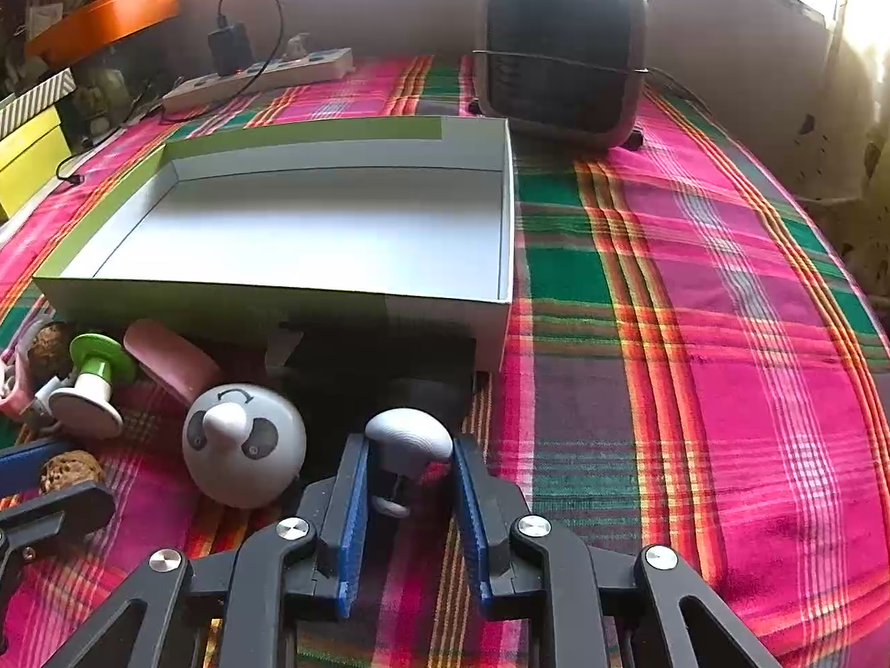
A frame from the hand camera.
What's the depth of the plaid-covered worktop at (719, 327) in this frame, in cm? 15.1 centimeters.
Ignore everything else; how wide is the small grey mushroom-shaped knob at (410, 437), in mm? 19 millimeters.
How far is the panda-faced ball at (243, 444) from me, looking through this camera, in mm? 116 millimeters.
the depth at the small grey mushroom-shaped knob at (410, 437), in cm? 11.2 centimeters.
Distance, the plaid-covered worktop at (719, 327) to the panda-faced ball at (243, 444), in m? 0.194 meters.
